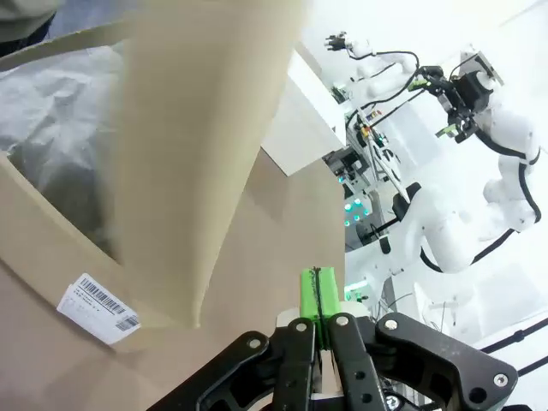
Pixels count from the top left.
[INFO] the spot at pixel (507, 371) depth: 7 cm.
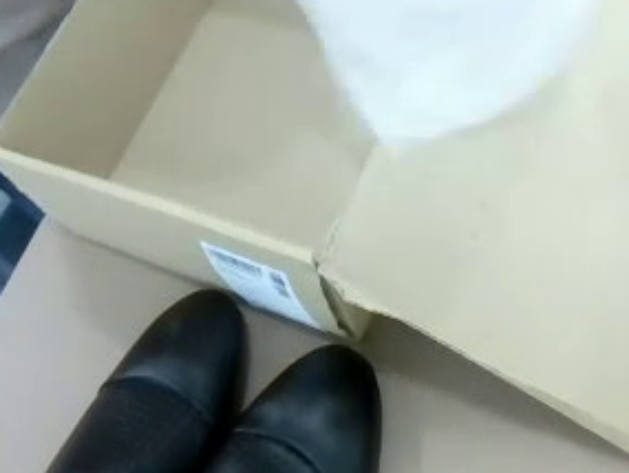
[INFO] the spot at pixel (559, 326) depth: 38 cm.
